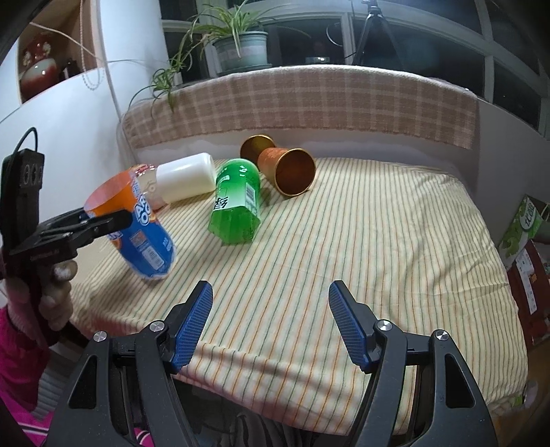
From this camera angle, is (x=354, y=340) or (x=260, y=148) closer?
(x=354, y=340)

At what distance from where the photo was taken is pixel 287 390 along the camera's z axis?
0.13 metres

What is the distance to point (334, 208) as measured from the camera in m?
0.28

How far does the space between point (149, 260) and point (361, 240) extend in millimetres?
238

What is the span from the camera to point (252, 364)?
5.72 inches

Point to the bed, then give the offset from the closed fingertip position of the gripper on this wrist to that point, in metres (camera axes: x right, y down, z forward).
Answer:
[378, 240], offset (0.125, -0.022, 0.098)

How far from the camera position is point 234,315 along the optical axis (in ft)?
0.61

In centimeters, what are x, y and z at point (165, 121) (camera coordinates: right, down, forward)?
(-27.4, -28.0, 45.0)

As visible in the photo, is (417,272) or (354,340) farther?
(417,272)

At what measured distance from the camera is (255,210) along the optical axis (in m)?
0.24

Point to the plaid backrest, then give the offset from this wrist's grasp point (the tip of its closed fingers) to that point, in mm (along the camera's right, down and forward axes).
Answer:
[309,103], offset (73, -276, 219)

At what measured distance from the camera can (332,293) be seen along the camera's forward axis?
10.8 centimetres

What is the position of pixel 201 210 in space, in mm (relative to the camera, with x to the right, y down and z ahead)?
(-109, -28, 321)

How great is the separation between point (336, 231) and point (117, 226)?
235mm

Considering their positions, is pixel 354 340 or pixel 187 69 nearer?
pixel 354 340

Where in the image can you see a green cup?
(237, 206)

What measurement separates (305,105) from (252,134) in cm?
13.3

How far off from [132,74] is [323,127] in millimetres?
648

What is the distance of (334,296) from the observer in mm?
104

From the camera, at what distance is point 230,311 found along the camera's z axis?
0.19 metres
